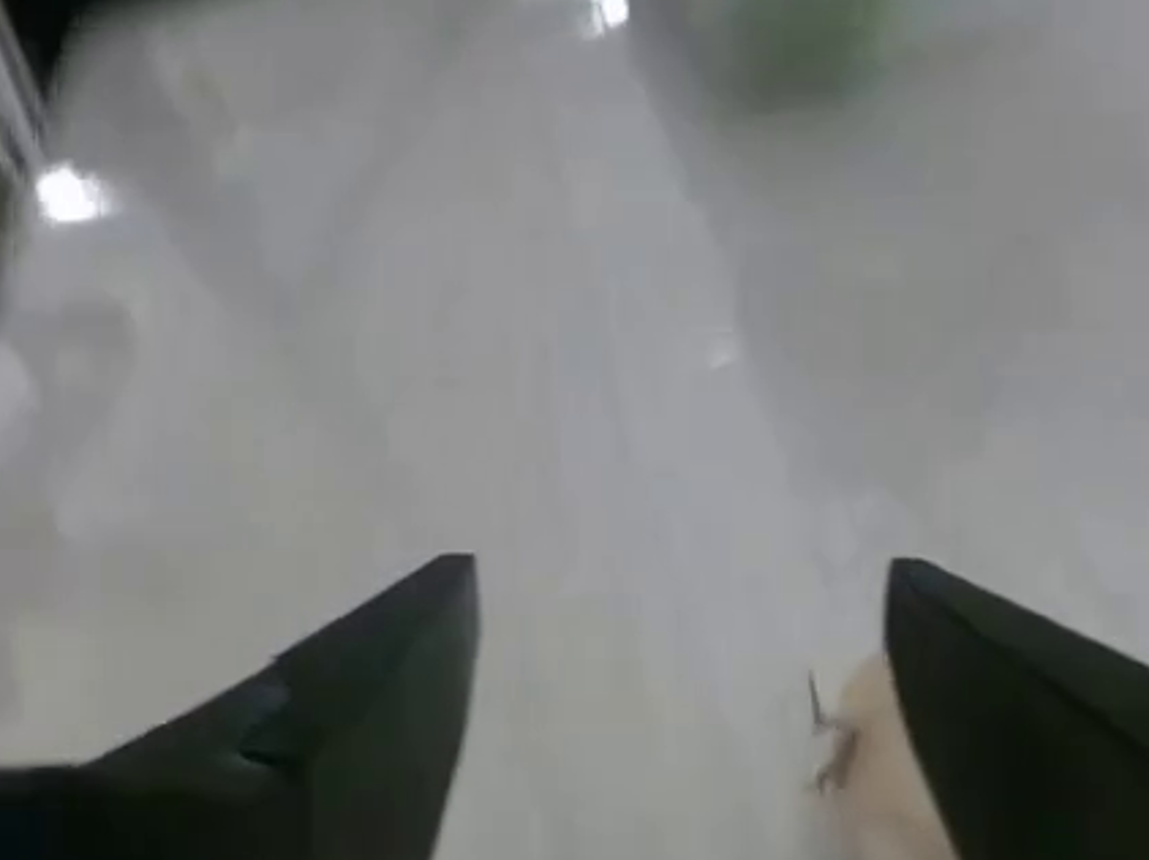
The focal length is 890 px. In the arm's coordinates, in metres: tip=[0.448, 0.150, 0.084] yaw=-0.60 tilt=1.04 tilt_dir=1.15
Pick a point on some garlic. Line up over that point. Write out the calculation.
Garlic: at (888, 774)
Going straight down, the gripper lands at: (784, 773)
Offset right in the picture ~ 0.019 m
Offset up in the picture ~ -0.011 m
Picture right, in the arm's axes = (cos(yaw), sin(yaw)) = (cos(-0.60), sin(-0.60)) = (0.825, -0.565)
Picture up, in the arm's axes = (-sin(yaw), cos(yaw)) = (0.565, 0.825)
Move = offset right * picture right + offset up * picture up = 0.019 * (0.825, -0.565) + (-0.011) * (0.565, 0.825) = (0.009, -0.020) m
Target = tip + move = (0.448, 0.150) + (0.009, -0.020) = (0.457, 0.130) m
Distance to move = sqrt(0.009**2 + (-0.020)**2) = 0.022 m
Lined up before moving (within 0.02 m)? 0.022 >= 0.02, so no
